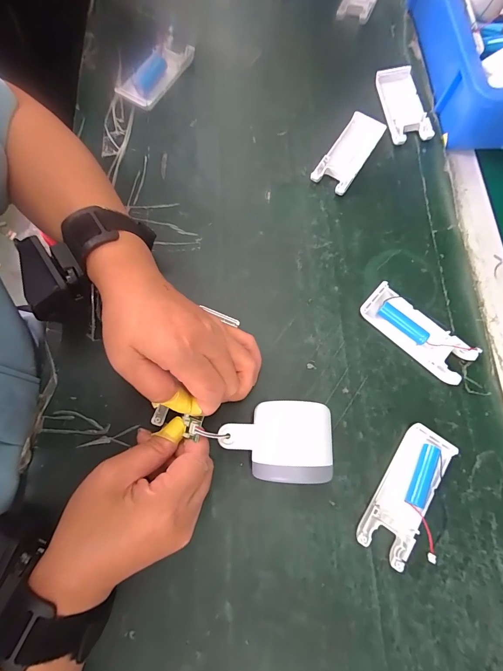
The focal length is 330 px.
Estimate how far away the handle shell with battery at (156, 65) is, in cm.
37.8
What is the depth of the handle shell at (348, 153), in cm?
36.0
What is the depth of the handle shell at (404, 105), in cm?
37.2
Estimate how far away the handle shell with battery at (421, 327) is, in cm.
30.3
